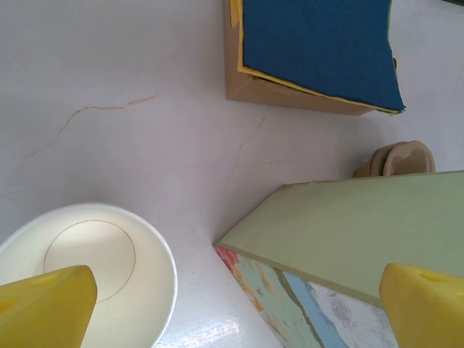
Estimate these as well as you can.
Along the tool axis, the unlidded paper cup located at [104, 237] sits beyond the tool tip by 105 millimeters.
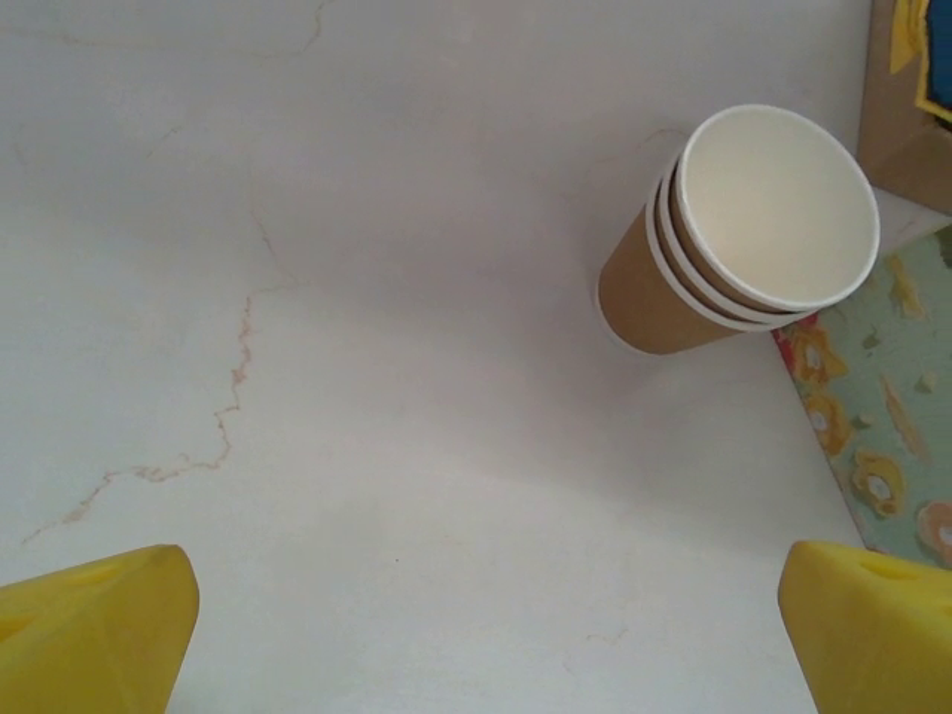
Along the tool axis, the box located at [903, 142] sits beyond the tool tip by 319 millimeters.
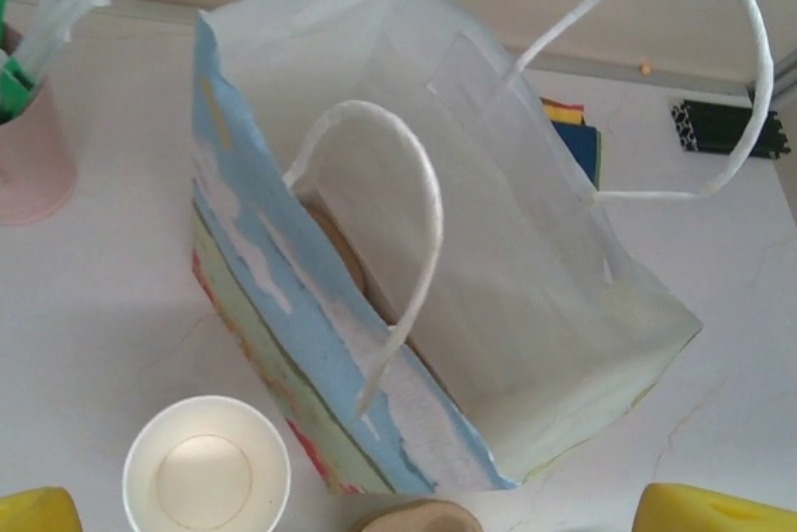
Along the tool axis, the bag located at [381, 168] sits beyond the tool tip by 285 millimeters.
